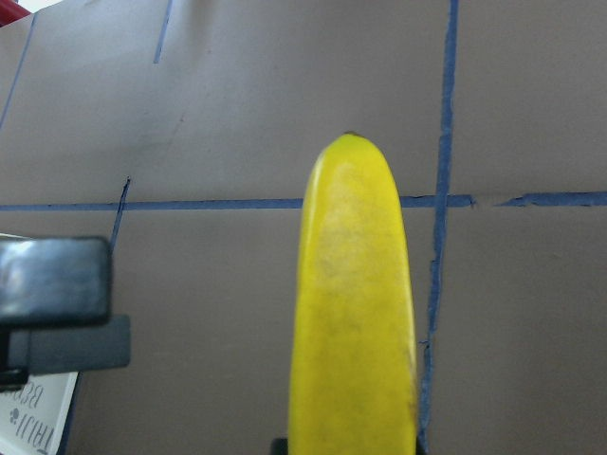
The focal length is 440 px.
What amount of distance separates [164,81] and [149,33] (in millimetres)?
104

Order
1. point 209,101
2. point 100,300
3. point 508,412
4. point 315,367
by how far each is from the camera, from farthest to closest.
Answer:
1. point 209,101
2. point 508,412
3. point 100,300
4. point 315,367

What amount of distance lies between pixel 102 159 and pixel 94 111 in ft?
0.32

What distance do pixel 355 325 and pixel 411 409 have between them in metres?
0.03

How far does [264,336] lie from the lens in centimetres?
40.4

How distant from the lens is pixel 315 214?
14.3cm

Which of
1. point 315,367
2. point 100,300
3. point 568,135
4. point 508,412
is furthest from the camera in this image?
point 568,135

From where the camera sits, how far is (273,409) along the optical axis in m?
0.38

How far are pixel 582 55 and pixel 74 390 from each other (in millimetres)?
607

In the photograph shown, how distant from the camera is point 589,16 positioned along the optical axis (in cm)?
33.3

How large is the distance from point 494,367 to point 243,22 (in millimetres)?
464

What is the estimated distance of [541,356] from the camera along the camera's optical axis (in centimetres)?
29.2

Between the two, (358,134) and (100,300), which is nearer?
(100,300)

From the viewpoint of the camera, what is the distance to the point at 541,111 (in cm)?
33.2

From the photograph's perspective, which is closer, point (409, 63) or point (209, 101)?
point (409, 63)

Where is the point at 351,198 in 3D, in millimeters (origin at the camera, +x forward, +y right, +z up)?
(143, 15, 9)

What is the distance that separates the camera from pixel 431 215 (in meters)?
0.35

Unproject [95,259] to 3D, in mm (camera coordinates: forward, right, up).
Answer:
(155, -74, -12)

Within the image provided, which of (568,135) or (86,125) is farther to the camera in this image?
(86,125)

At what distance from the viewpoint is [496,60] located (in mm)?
360

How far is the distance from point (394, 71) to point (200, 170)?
0.24 metres

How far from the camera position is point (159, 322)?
1.556 ft

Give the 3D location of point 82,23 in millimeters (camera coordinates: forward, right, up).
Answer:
(745, -378, 346)
